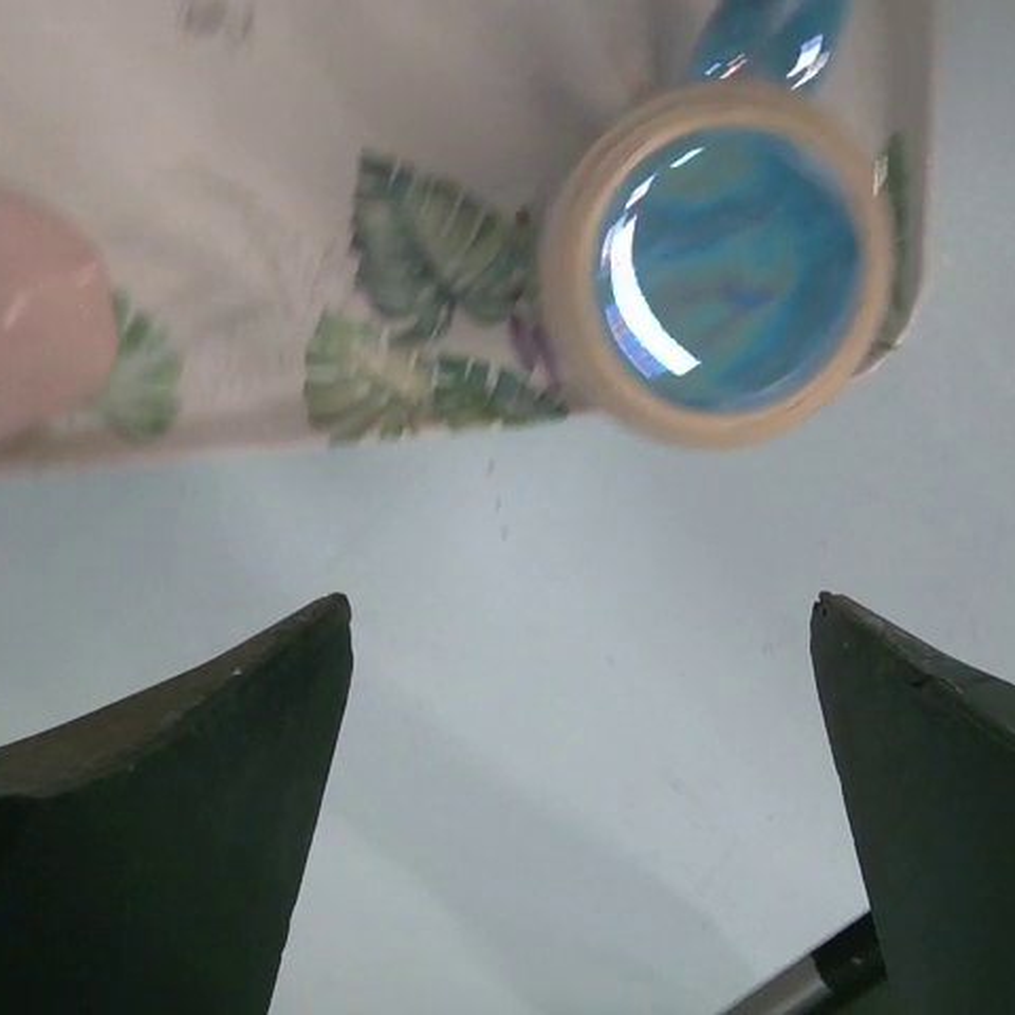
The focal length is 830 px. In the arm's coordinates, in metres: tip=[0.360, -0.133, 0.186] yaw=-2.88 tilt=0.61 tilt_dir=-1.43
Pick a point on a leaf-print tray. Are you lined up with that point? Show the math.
Leaf-print tray: at (309, 185)
Spot straight below the gripper: (547, 436)
Gap right in the picture: about -0.077 m
Gap up in the picture: about 0.090 m
Picture right, in the arm's axes = (cos(yaw), sin(yaw)) = (cos(-2.88), sin(-2.88)) = (-0.966, -0.259)
Picture up, in the arm's axes = (-sin(yaw), cos(yaw)) = (0.259, -0.966)
Move = gap right * picture right + gap up * picture up = -0.077 * (-0.966, -0.259) + 0.090 * (0.259, -0.966) = (0.098, -0.067) m
New position = tip + move = (0.360, -0.133) + (0.098, -0.067) = (0.458, -0.200) m
Distance to move = sqrt(0.098^2 + (-0.067)^2) = 0.119 m
Lined up (within 0.02 m)? 0.119 >= 0.02, so no
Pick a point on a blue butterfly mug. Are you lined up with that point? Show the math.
Blue butterfly mug: at (717, 242)
Spot straight below the gripper: (547, 436)
Gap right in the picture: about 0.037 m
Gap up in the picture: about 0.066 m
Picture right, in the arm's axes = (cos(yaw), sin(yaw)) = (cos(-2.88), sin(-2.88)) = (-0.966, -0.259)
Picture up, in the arm's axes = (-sin(yaw), cos(yaw)) = (0.259, -0.966)
Move = gap right * picture right + gap up * picture up = 0.037 * (-0.966, -0.259) + 0.066 * (0.259, -0.966) = (-0.019, -0.073) m
New position = tip + move = (0.360, -0.133) + (-0.019, -0.073) = (0.341, -0.206) m
Distance to move = sqrt((-0.019)^2 + (-0.073)^2) = 0.075 m
Lined up (within 0.02 m)? 0.075 >= 0.02, so no
